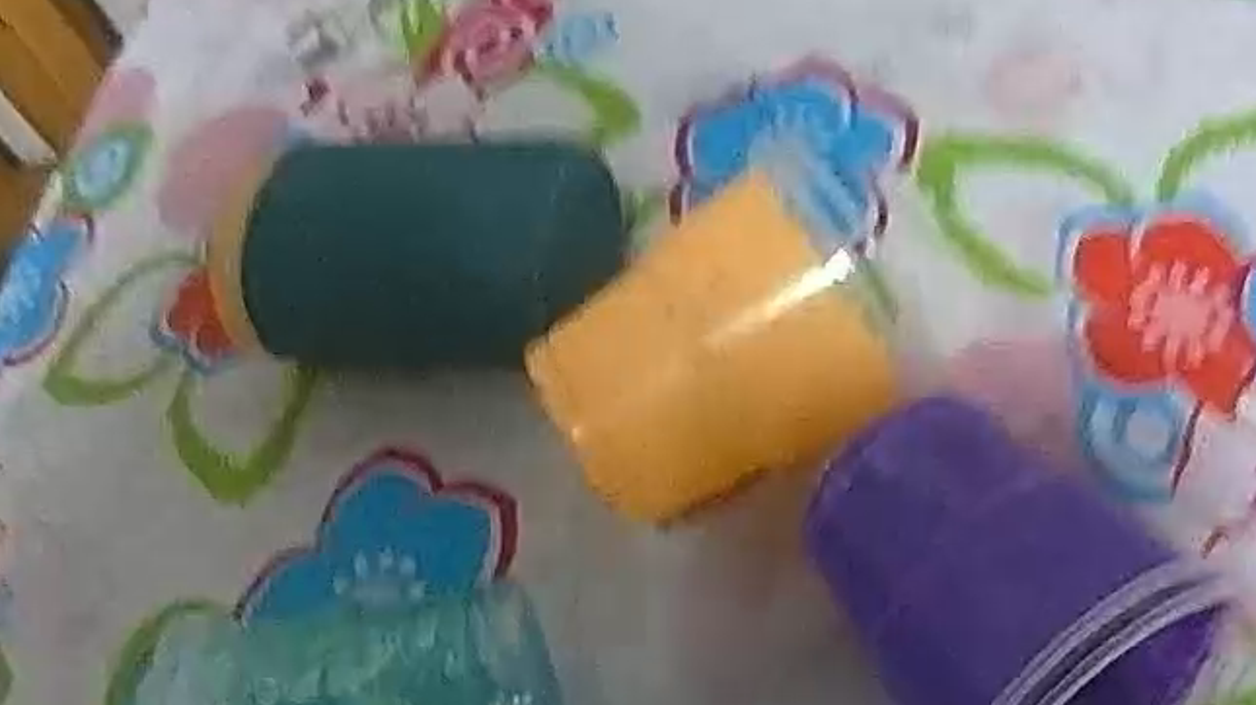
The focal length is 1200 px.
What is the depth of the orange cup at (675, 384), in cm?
26.5
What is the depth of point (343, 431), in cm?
34.2
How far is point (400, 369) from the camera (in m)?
0.345
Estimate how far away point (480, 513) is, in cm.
32.1
